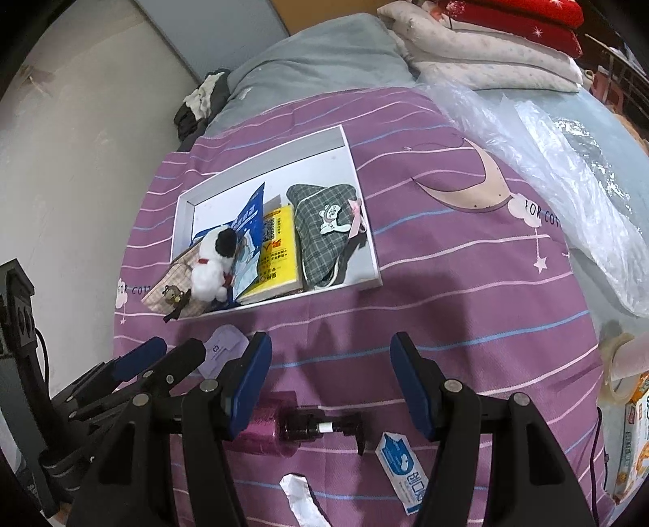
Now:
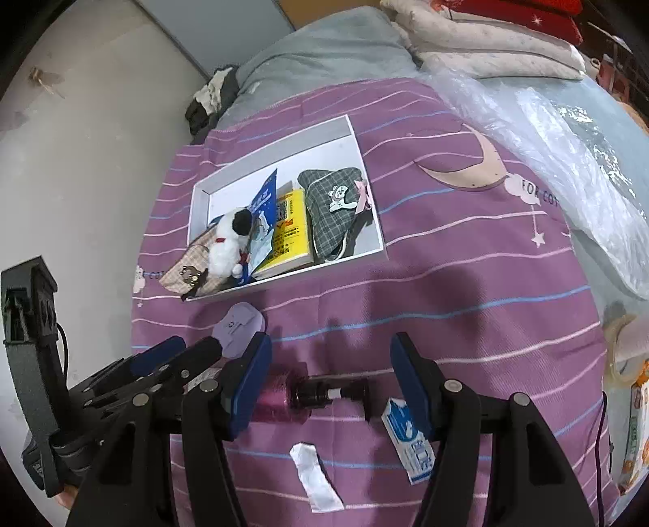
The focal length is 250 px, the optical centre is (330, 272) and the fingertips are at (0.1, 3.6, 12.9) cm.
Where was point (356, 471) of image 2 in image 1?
[350, 503]
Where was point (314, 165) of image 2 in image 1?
[305, 179]
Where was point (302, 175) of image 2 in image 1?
[292, 190]
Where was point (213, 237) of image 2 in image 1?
[196, 255]
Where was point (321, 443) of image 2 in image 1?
[312, 475]
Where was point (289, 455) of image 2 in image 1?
[279, 486]
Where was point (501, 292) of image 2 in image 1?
[502, 324]
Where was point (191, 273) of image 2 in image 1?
[173, 293]
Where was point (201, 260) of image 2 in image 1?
[184, 280]
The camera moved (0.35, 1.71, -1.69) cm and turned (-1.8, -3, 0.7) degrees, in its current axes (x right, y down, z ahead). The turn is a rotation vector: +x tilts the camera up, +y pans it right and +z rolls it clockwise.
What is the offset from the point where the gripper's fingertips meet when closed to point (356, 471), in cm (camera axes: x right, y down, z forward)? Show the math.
Match in image 1: (350, 503)
Lens distortion: too large to triangulate
Depth ~ 16.1 cm
Right of the camera ~ 2.2 cm
Down from the camera ~ 17.0 cm
From the fingertips = (right, down, depth) - fingertips = (2.2, 17.0, 16.1) - (0.1, 3.6, 12.9) = (2.1, 13.4, 3.2) cm
Would closing now pinch that exact spot? no
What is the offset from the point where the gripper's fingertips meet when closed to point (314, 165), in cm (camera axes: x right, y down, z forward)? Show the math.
Match in image 1: (305, 179)
Lens distortion: small
Corrected for the turn = (305, 179) rotated by (1.8, 3, -0.7) degrees = (317, 171)
Parallax in y = 171 - 165 = 6 px, too small to triangulate
Depth ~ 30.7 cm
Right of the camera ~ -2.1 cm
Down from the camera ~ -14.1 cm
From the fingertips = (right, down, depth) - fingertips = (-2.1, -14.1, 30.7) - (0.1, 3.6, 12.9) = (-2.2, -17.7, 17.8) cm
Would closing now pinch that exact spot? no
